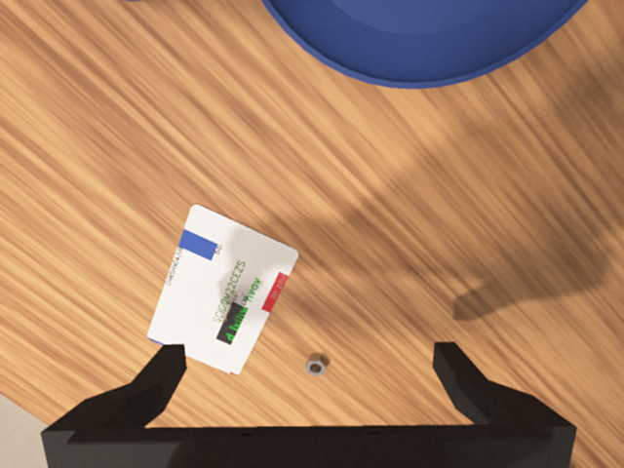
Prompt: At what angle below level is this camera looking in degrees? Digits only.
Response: 67

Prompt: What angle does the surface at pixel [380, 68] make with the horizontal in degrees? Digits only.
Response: 30

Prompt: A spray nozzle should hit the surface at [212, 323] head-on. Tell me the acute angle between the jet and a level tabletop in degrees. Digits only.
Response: 90

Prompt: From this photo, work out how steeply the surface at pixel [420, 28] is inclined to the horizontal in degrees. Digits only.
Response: 0

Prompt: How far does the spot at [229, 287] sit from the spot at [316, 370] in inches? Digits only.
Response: 2.5

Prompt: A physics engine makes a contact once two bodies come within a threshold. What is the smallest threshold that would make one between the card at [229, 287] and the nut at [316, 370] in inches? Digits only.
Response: 1.1

